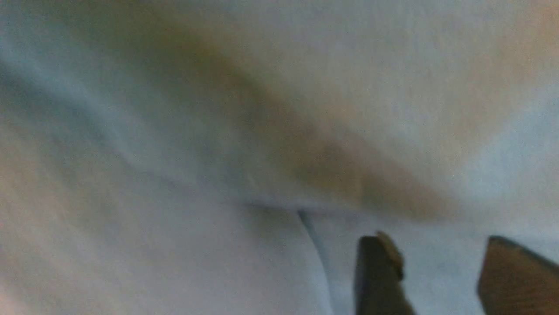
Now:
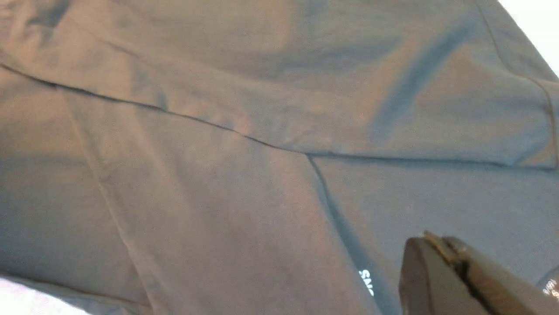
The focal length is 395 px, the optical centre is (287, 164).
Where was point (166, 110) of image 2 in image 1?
out of view
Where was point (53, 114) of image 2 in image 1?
out of view
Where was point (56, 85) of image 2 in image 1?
out of view
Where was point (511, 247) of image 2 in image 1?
out of view
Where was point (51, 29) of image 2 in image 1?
out of view
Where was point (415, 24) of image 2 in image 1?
out of view
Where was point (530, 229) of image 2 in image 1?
out of view
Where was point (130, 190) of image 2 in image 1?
out of view
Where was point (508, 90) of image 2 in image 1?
out of view
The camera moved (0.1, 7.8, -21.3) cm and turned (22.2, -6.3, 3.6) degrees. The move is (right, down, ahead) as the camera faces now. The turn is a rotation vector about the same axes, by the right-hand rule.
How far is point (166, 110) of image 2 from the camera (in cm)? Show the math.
In image 1: out of view, so can't triangulate
Estimated depth ≈ 35.2 cm
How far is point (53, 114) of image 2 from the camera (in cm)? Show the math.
In image 1: out of view, so can't triangulate
Estimated depth ≈ 36.2 cm
